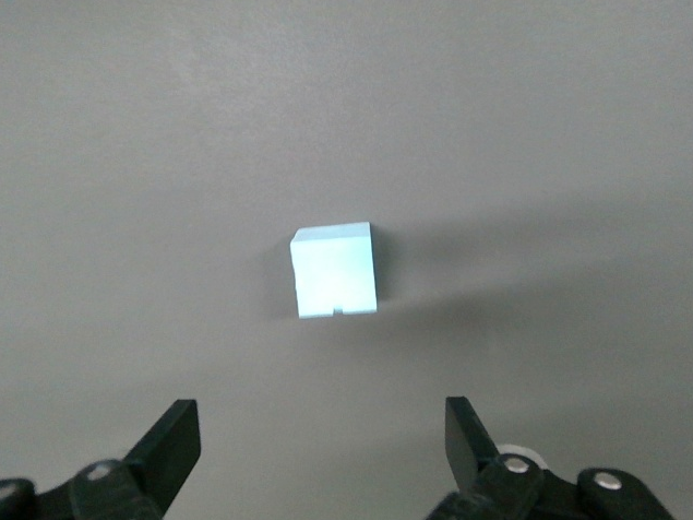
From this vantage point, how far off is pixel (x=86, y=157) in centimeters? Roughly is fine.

Its depth is about 35 cm.

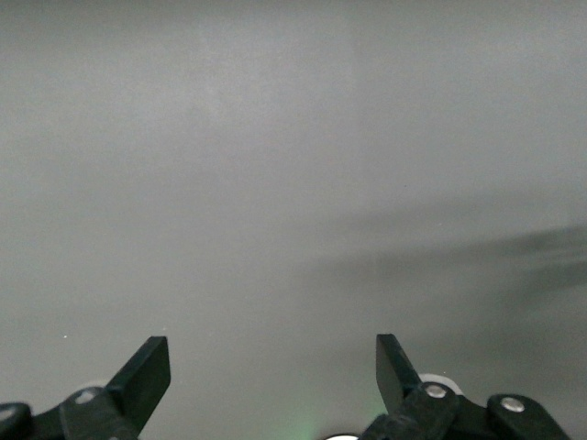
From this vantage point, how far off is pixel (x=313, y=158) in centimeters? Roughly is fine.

Its depth is about 55 cm.

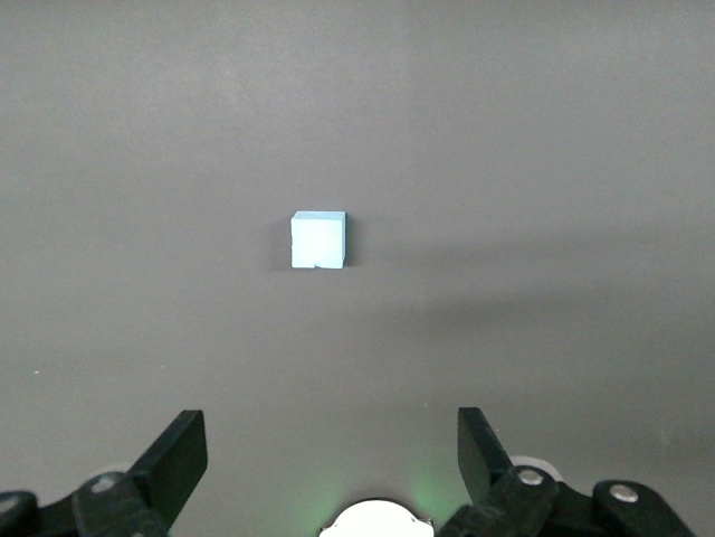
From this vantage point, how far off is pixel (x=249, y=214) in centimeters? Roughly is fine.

Its depth is about 56 cm.

